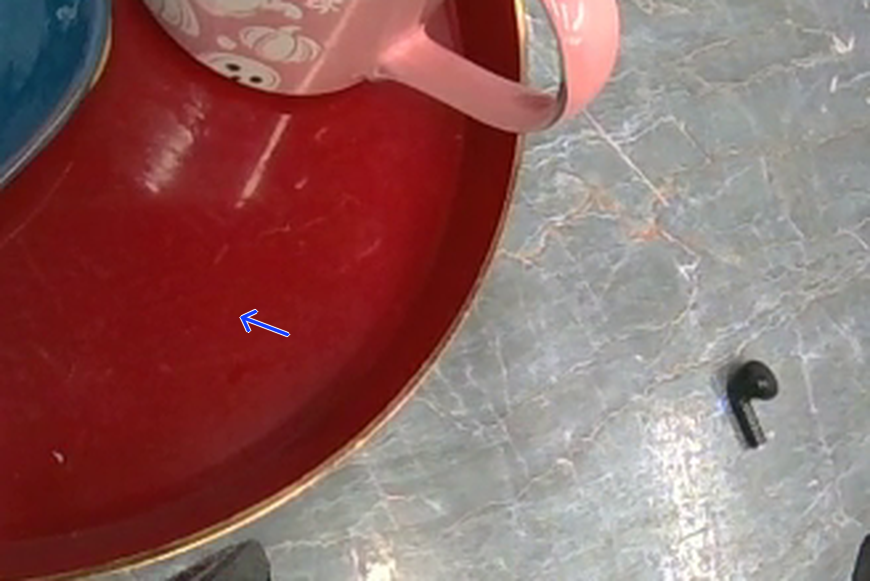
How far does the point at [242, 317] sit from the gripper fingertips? 17.7cm.
